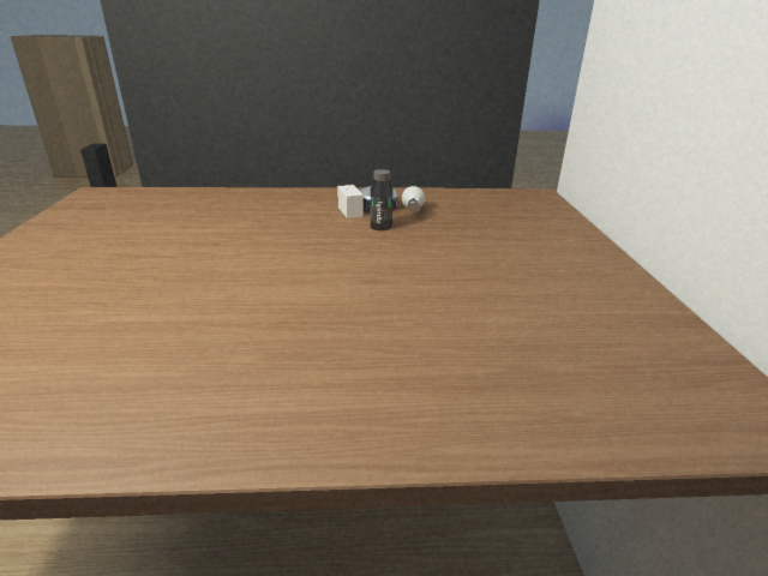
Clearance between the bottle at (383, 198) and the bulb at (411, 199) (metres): 0.051
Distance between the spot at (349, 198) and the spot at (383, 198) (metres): 0.097
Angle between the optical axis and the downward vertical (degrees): 61
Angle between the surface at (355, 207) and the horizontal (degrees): 90
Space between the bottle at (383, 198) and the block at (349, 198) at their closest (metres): 0.044
